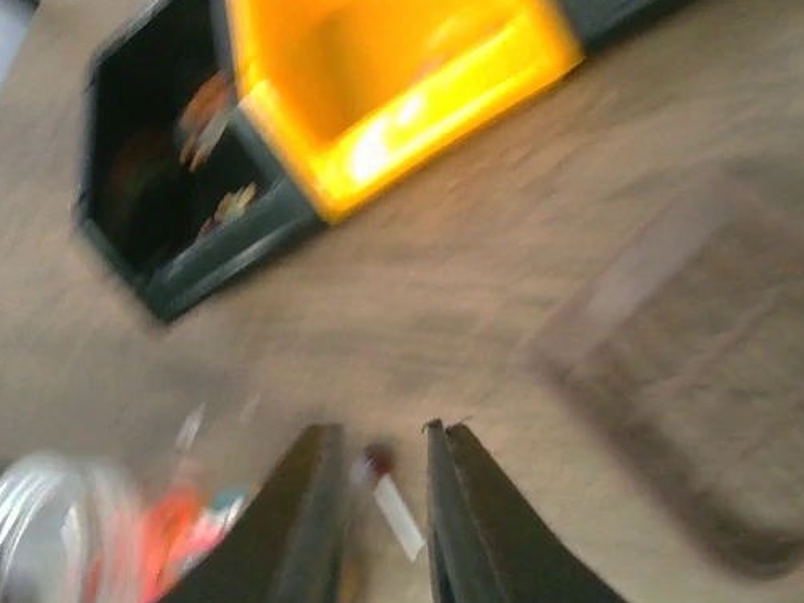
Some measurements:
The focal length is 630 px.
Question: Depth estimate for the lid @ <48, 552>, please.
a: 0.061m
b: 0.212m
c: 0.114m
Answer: b

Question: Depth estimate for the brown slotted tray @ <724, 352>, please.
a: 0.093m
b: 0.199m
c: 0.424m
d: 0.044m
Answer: b

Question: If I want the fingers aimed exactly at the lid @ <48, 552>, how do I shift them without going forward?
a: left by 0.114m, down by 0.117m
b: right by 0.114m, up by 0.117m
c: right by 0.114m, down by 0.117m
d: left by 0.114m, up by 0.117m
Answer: a

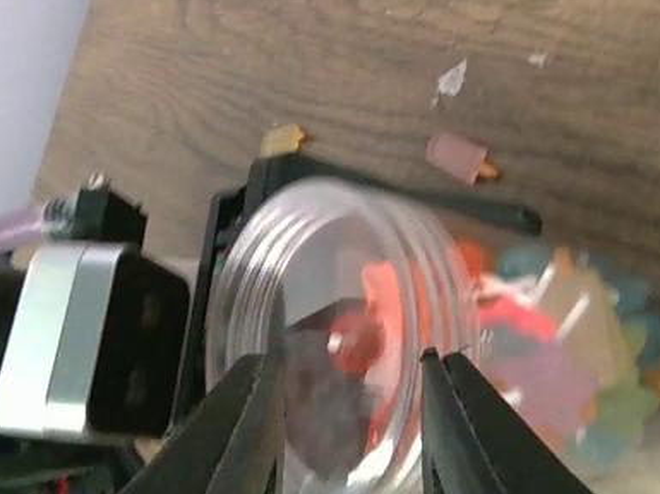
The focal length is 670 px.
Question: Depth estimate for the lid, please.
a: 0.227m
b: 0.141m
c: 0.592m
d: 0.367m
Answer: b

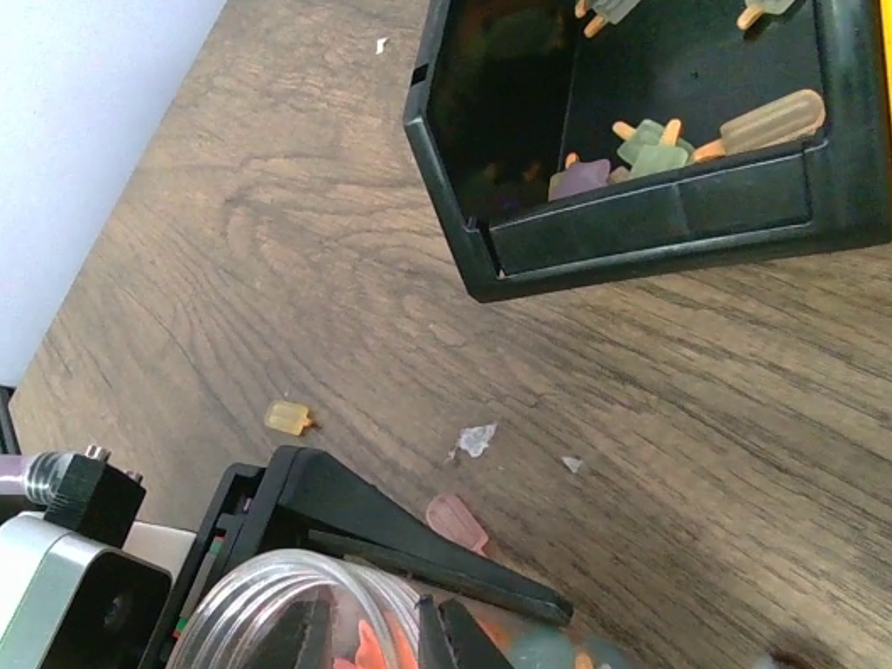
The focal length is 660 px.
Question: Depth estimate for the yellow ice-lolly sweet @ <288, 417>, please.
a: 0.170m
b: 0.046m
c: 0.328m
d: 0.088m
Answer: c

